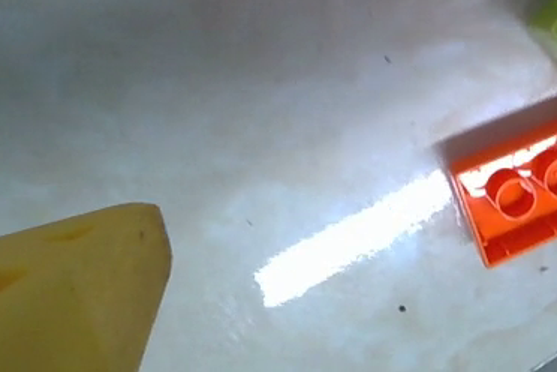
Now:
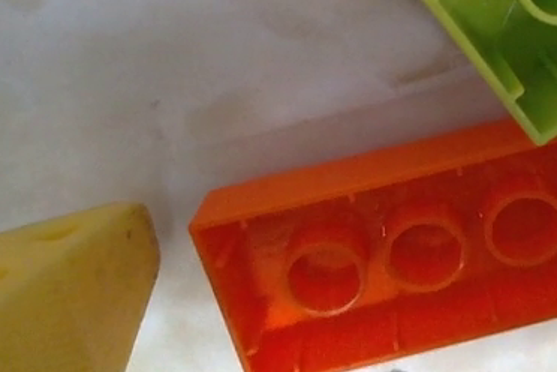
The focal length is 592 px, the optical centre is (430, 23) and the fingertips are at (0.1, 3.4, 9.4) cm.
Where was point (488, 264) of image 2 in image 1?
out of view
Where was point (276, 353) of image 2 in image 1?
[494, 246]
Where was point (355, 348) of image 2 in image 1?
[534, 237]
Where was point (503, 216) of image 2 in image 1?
out of view
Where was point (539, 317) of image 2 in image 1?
out of view
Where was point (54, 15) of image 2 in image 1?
[363, 83]
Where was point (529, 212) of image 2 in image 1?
out of view
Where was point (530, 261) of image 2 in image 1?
out of view
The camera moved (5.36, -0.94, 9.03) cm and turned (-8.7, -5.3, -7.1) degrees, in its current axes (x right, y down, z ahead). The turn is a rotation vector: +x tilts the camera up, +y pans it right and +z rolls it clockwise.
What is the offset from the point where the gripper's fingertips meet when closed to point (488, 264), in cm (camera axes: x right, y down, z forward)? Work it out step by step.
In image 1: out of view, so can't triangulate
Depth by eye ≈ 9.8 cm
Right of the camera = (x - centre x) × depth / focal length = (488 - 430) × 9.8 / 592 = 1.0 cm
Down from the camera = (y - centre y) × depth / focal length = (264 - 23) × 9.8 / 592 = 4.0 cm
Offset = (right, down, depth) - fingertips = (1.0, 4.0, 9.8) - (0.1, 3.4, 9.4) = (0.9, 0.6, 0.4) cm
Between the fingers? yes
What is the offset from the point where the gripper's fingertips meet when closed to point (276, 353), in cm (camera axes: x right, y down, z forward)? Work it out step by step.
In image 1: (494, 246)
Lens distortion: small
Without the rotation = (494, 246) rotated by (8.7, 5.3, 7.1) degrees = (524, 160)
Disparity in x = 524 - 276 = 248 px
Pixels from centre = 524 - 430 = 94 px
Depth = (focal length × move right - pixels from centre × move ahead) / disparity = (592 × 5.36 - 94 × 9.03) / 248 = (3173.12 - 848.82) / 248 = 2324.3 / 248 = 9.4 cm
Right of the camera = (x - centre x) × depth / focal length = (276 - 430) × 9.4 / 592 = -2.4 cm
Down from the camera = (y - centre y) × depth / focal length = (353 - 23) × 9.4 / 592 = 5.2 cm
Offset = (right, down, depth) - fingertips = (-2.4, 5.2, 9.4) - (0.1, 3.4, 9.4) = (-2.5, 1.8, 0.0) cm
Between the fingers? maybe
